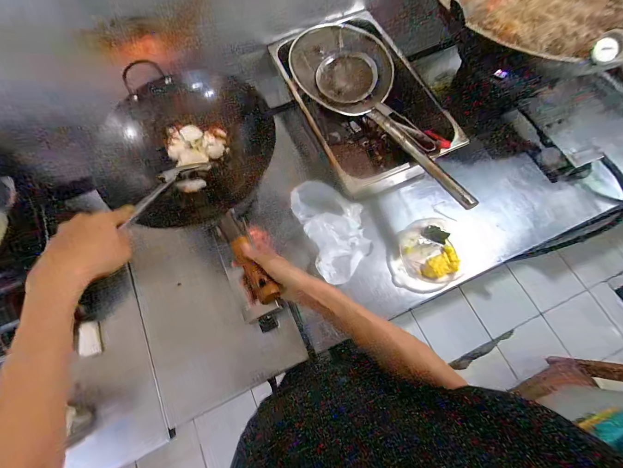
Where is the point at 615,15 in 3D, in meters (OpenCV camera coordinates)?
(0.682, -0.491, 0.639)

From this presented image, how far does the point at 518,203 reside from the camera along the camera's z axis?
80.9cm

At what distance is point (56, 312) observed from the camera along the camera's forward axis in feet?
0.945

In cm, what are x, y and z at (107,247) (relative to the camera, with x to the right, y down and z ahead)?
(-24.7, 1.6, 34.4)

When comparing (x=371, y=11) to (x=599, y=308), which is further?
(x=599, y=308)

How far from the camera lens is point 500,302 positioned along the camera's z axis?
1.613 m

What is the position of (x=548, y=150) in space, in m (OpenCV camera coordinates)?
(0.679, -0.239, 0.816)

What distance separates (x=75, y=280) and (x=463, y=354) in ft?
6.147

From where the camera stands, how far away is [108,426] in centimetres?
63.7

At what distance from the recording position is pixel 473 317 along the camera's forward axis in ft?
5.099

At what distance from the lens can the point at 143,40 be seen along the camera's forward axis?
2.389 ft

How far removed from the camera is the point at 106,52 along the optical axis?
71.0 cm

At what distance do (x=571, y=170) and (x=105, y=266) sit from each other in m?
1.066

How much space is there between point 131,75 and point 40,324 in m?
0.601

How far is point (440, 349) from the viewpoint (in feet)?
5.691

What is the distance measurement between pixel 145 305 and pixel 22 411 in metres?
0.485

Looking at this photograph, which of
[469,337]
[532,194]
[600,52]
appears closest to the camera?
[600,52]

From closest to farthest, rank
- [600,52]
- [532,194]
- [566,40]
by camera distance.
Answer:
[600,52]
[566,40]
[532,194]

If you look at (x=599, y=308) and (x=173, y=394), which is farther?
(x=599, y=308)

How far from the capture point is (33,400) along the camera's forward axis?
0.271m

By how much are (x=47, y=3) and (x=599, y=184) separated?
143.5 centimetres

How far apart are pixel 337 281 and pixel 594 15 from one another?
899mm

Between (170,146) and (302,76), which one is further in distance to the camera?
(302,76)
